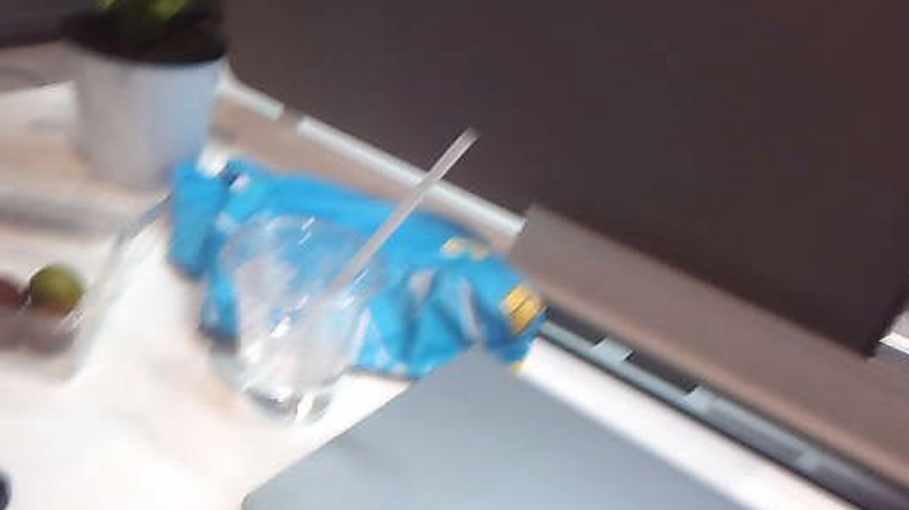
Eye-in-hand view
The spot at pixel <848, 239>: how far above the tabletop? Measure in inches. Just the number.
4.6
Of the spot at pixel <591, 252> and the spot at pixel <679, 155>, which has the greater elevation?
spot at pixel <679, 155>
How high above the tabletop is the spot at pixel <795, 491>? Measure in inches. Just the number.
0.0
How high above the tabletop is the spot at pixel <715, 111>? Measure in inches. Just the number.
6.5
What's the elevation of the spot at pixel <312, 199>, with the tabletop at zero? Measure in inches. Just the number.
1.4
